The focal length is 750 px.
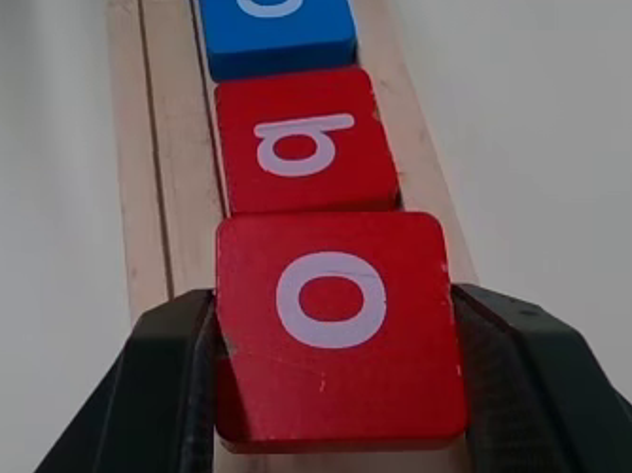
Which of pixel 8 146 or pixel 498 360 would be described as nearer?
pixel 498 360

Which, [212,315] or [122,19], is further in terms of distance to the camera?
[122,19]

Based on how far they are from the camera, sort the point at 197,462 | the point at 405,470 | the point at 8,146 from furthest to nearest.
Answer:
the point at 8,146, the point at 405,470, the point at 197,462

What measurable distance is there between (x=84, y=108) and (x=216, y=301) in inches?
2.99

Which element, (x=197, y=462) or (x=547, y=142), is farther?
(x=547, y=142)

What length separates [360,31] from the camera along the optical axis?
15.7 centimetres

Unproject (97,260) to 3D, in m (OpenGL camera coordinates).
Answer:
(-0.040, -0.004, -0.137)

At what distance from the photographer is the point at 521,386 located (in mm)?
75

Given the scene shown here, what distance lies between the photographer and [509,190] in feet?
0.485

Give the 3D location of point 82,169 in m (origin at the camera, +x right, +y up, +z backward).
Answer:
(-0.046, 0.013, -0.146)

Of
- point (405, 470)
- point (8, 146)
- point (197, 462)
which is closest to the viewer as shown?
point (197, 462)

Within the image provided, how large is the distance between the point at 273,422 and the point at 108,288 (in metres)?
0.057

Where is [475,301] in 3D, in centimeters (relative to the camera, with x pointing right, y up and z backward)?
(1.9, -0.8, -9.3)

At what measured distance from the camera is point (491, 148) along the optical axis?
153 mm

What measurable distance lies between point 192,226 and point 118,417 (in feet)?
0.212

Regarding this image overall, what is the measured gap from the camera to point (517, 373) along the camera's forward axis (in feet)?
0.250

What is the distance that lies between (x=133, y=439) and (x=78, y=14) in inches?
5.15

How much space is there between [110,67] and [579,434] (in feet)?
0.382

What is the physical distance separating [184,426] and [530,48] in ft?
0.429

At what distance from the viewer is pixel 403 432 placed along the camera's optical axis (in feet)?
0.292

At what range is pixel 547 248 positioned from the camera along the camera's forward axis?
0.142 metres

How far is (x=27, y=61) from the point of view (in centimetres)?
16.2

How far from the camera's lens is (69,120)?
0.504ft
